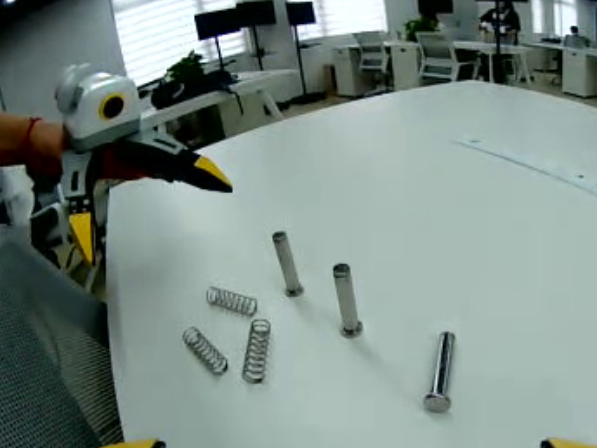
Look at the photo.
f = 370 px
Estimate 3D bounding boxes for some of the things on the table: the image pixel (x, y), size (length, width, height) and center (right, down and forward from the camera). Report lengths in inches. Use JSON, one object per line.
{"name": "metal pin", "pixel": [351, 327], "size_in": [0.6, 0.5, 2.3], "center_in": [1.4, 2.2, 9.9]}

